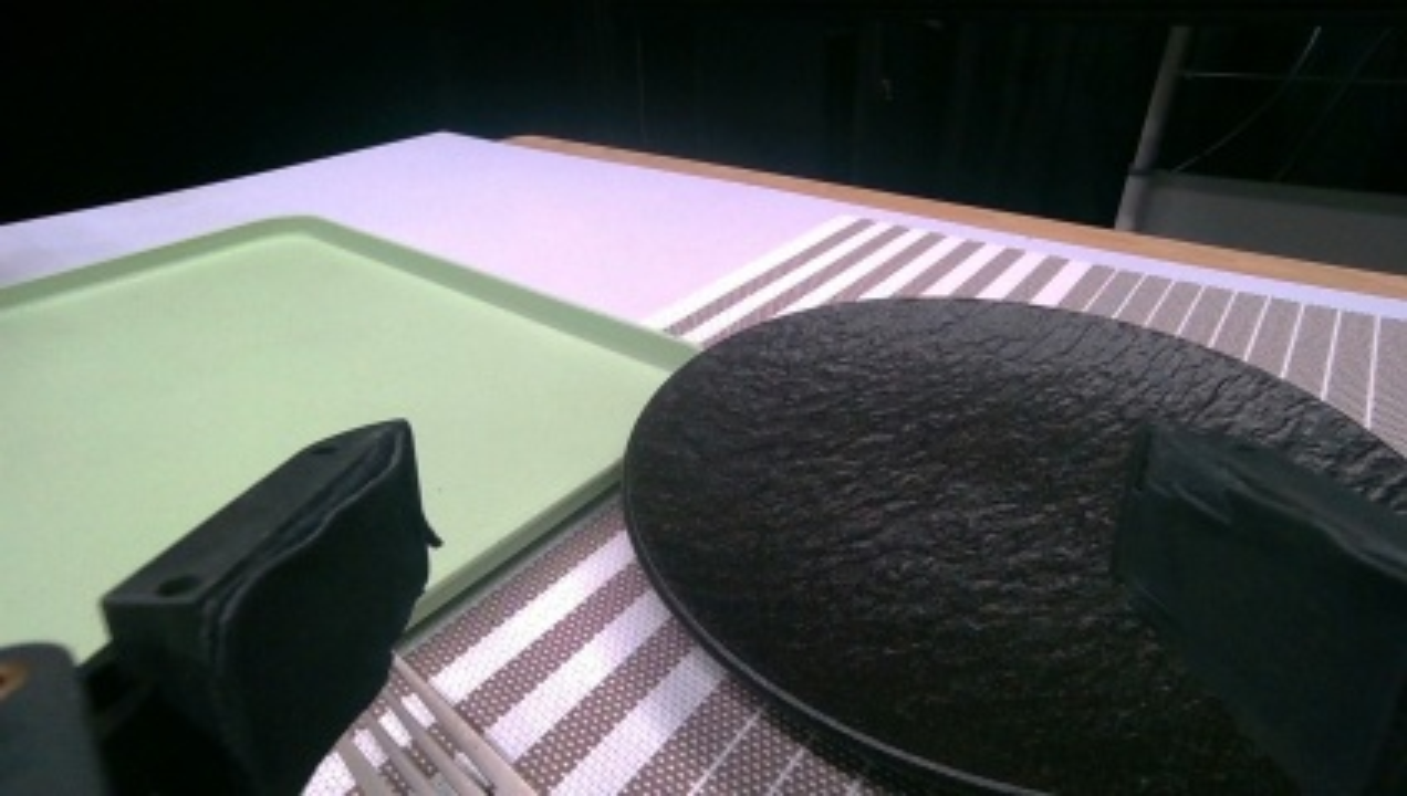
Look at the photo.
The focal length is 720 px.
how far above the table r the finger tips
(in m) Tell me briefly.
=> The tool tip's height over the table is 0.073 meters.
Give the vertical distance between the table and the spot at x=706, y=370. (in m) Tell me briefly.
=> The spot at x=706, y=370 is 0.018 meters above the table.
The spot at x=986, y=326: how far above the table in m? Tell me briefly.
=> Measured up from the table, the spot at x=986, y=326 is at 0.019 meters.
